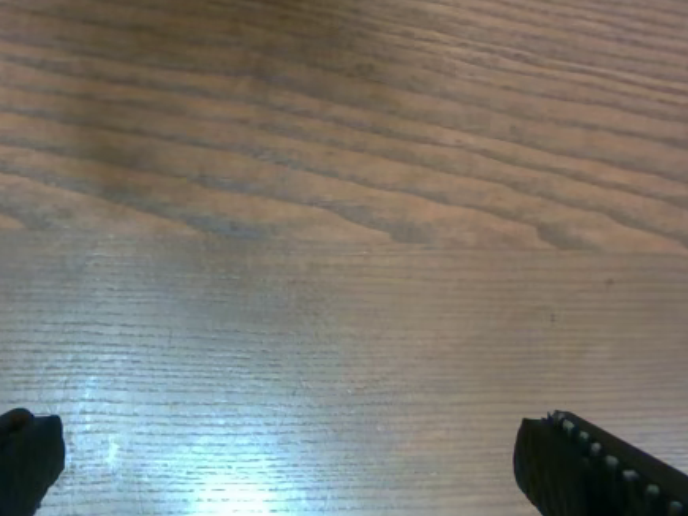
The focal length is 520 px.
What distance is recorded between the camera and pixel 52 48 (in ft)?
0.631

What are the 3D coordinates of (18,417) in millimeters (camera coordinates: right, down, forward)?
(-55, 27, 81)

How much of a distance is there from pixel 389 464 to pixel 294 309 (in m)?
0.095

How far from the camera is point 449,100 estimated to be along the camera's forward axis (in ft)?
0.818

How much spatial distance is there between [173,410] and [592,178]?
9.40 inches

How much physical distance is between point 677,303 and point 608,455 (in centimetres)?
26.9

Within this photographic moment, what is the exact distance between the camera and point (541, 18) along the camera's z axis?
0.260 m

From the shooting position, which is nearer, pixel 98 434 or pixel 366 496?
pixel 98 434

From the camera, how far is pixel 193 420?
0.743 feet

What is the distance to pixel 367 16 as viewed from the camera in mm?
232

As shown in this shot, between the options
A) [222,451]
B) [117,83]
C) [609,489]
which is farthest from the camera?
[222,451]

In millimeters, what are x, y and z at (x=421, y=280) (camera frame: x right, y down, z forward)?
(37, 11, 255)

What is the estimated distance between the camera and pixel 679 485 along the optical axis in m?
0.074

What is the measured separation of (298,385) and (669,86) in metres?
0.250

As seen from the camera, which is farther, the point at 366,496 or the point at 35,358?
the point at 366,496

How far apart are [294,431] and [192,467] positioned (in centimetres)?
5.0

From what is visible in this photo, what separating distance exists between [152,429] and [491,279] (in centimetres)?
17.8

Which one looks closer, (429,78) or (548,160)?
(429,78)

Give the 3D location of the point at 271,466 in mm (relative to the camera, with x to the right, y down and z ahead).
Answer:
(-35, 99, 241)

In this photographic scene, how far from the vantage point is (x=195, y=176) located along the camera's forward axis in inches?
8.48

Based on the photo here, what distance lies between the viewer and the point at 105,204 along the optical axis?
20.5 cm

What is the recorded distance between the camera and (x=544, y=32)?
10.29 inches

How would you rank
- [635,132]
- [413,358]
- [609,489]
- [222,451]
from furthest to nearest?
[635,132], [413,358], [222,451], [609,489]
